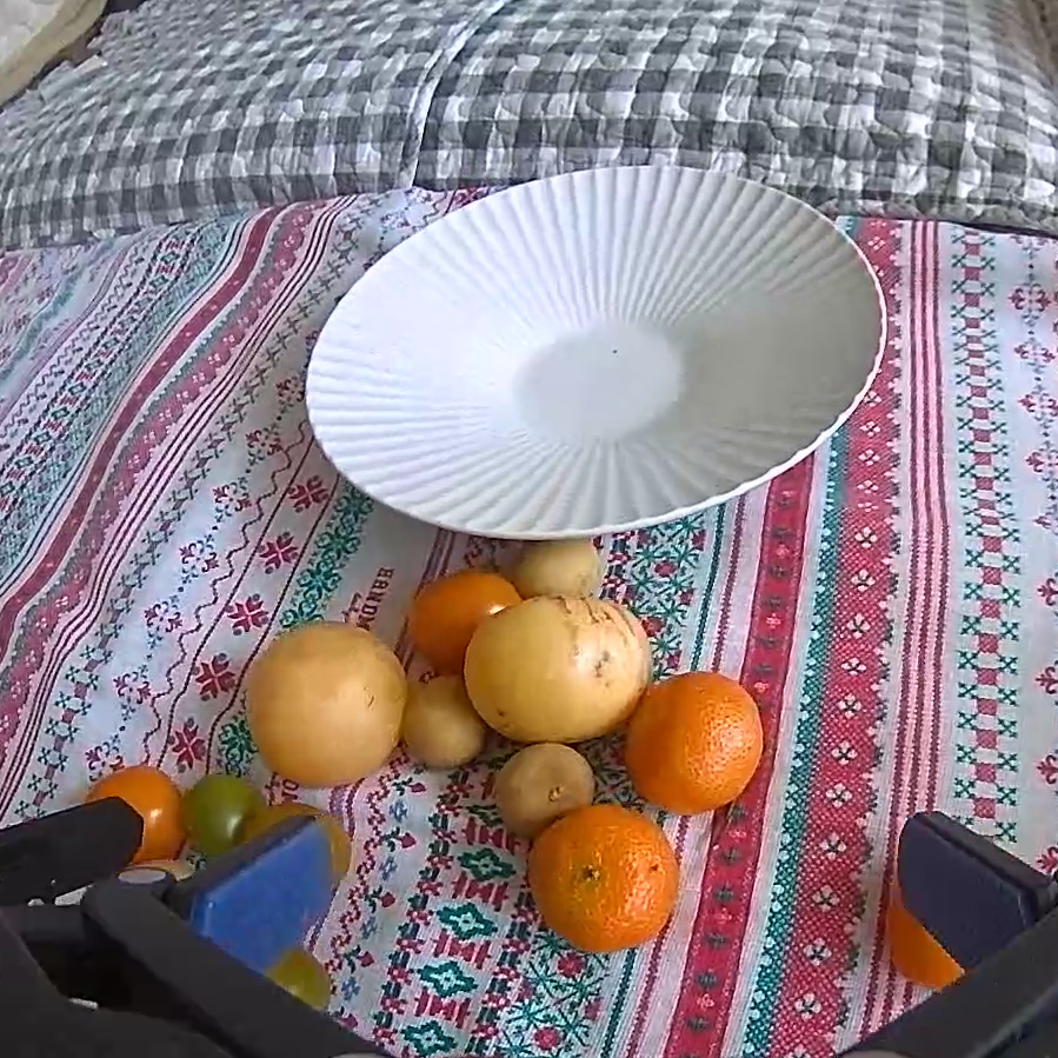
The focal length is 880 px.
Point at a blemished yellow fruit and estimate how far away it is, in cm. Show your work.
Location: (324, 686)
Endpoints: (326, 623), (326, 786)
Apparent size = 786 - 623 = 163 px
Actual size: about 4.8 cm
Distance = focal length * actual size / apparent size = 880 * 4.8 / 163 = 25.9 cm
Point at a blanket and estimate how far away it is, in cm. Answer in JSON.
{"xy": [984, 611], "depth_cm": 25.4}
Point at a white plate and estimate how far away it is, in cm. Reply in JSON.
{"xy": [598, 351], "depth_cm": 34.3}
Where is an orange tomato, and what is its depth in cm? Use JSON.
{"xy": [153, 792], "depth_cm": 24.2}
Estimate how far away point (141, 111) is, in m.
0.481
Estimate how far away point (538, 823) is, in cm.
22.6
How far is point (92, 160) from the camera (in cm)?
48.4
